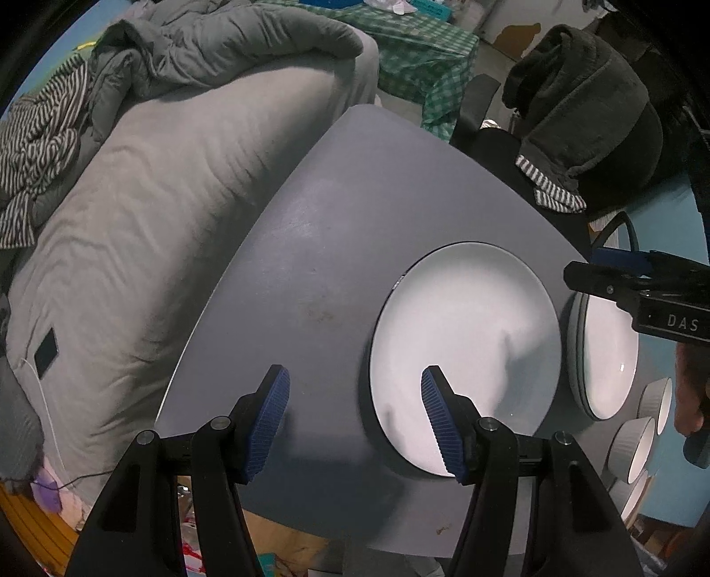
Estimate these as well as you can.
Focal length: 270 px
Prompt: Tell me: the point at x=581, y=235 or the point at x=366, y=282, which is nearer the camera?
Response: the point at x=366, y=282

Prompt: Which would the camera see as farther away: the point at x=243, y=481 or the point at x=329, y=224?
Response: the point at x=329, y=224

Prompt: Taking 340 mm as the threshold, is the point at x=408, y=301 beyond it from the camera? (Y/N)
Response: N

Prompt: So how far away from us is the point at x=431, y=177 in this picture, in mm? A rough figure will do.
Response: about 218 mm

